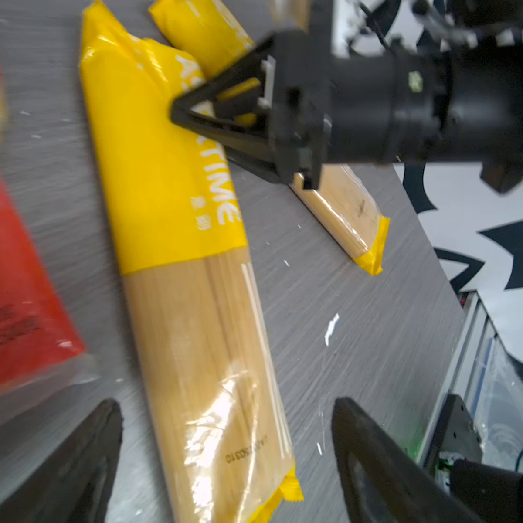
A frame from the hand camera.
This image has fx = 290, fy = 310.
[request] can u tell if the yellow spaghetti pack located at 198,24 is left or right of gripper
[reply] Left
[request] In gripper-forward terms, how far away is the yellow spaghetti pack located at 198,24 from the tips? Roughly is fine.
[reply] 22 centimetres
